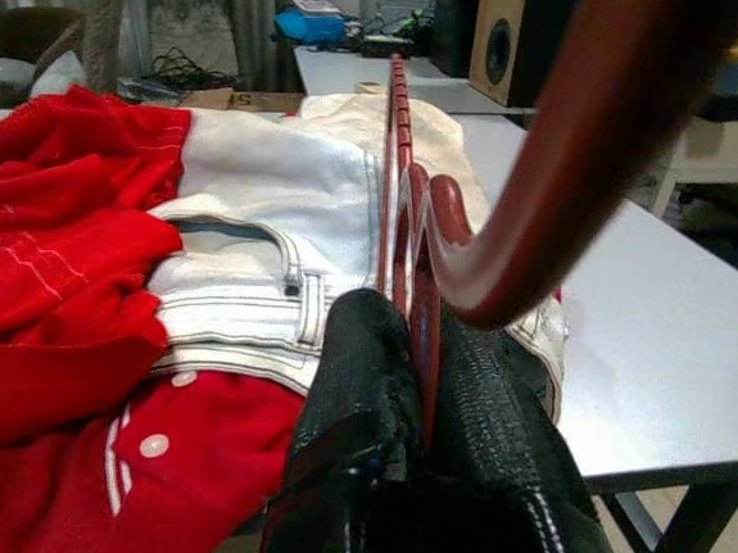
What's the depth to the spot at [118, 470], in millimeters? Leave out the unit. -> 198
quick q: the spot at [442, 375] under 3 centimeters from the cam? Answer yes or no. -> no
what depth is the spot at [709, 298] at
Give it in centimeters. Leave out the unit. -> 38.3
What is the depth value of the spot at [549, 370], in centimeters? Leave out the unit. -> 25.3
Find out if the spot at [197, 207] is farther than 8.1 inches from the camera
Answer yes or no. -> yes
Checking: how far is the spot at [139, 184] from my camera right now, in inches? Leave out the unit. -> 13.1
